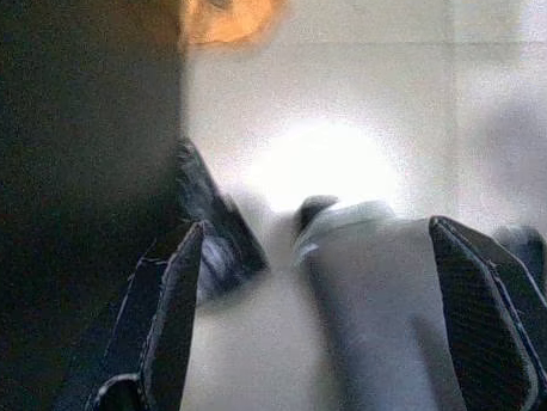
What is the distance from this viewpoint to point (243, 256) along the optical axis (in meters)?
0.604

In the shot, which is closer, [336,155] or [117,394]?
[117,394]

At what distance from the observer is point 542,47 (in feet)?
2.020

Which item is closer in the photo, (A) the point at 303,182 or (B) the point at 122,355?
(B) the point at 122,355

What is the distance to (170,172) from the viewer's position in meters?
0.555

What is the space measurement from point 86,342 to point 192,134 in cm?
56.2

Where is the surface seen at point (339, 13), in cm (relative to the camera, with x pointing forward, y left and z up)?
(61.4, -8.5, 24.7)

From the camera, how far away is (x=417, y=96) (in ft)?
2.028

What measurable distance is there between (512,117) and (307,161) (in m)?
0.266

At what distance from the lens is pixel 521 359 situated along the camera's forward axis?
0.075 m

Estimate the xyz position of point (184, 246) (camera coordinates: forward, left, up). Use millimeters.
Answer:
(98, 18, -8)

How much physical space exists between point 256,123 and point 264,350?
0.942ft

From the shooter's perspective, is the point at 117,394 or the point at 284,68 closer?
the point at 117,394

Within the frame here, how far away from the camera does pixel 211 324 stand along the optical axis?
0.621 meters

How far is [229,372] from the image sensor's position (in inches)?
24.49

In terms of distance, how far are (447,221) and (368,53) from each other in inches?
21.78

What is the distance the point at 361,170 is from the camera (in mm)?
621

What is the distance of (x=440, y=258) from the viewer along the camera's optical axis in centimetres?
11.0

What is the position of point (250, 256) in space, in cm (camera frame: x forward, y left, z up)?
(60.7, 2.9, -6.3)

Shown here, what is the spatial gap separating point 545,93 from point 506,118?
58mm

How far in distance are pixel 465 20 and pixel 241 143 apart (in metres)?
0.327
